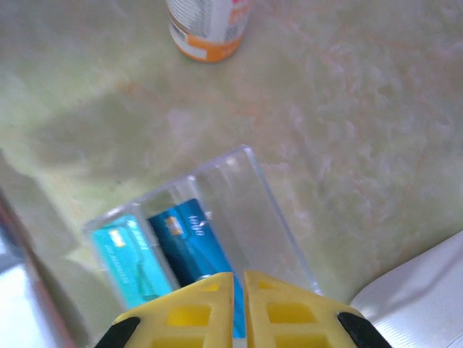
Input: Please provide the camera-relative position of the credit cards as an (x, y, z) triple in inches, using the convention x right, y down, z forward.
Output: (-2.3, 2.1, 6.6)
Input: How far is the bottle from the fingertips along the camera's axes (x right, y down, z forward)? Express x, y, z in inches as the signed offset from the fingertips to it.
Output: (-0.6, -4.7, 2.7)
